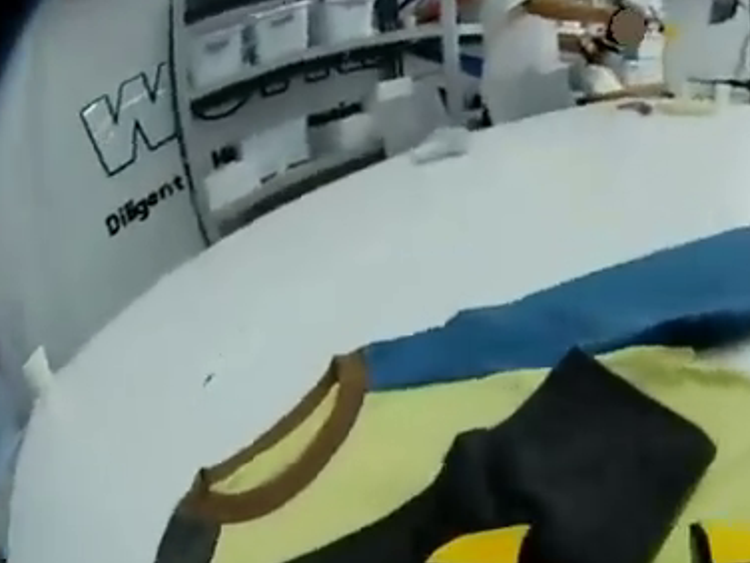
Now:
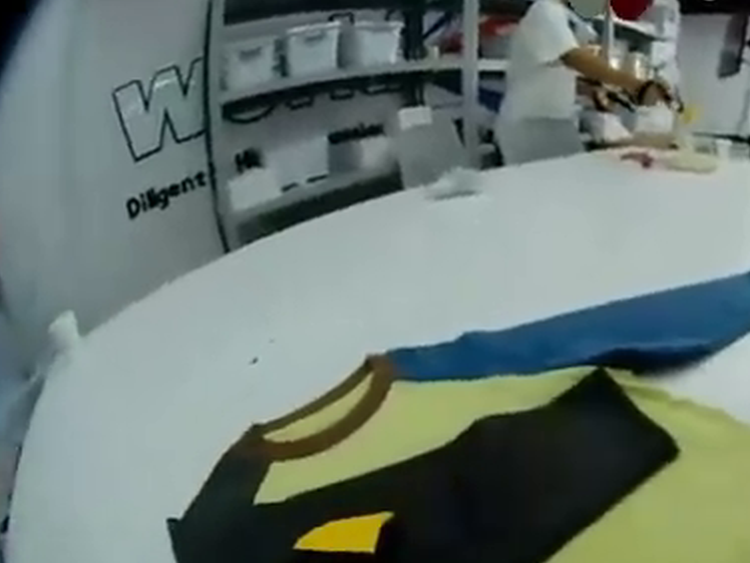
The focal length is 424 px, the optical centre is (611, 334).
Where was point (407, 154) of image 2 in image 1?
[390, 128]
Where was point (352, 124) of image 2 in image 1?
[330, 105]
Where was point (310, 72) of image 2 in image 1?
[280, 56]
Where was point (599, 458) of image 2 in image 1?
[673, 490]
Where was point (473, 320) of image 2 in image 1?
[471, 297]
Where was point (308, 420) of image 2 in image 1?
[263, 459]
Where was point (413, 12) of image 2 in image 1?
out of view
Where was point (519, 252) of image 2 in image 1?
[519, 208]
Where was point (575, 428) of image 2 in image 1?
[630, 445]
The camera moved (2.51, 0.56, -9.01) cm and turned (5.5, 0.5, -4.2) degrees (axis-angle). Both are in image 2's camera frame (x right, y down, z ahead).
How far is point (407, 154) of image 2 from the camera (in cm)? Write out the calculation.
Match in image 1: (390, 128)
Lens distortion: too large to triangulate
Estimated depth ≈ 190.5 cm
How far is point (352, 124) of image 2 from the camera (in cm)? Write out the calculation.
Match in image 1: (330, 105)
Lens distortion: too large to triangulate
Estimated depth ≈ 206.3 cm
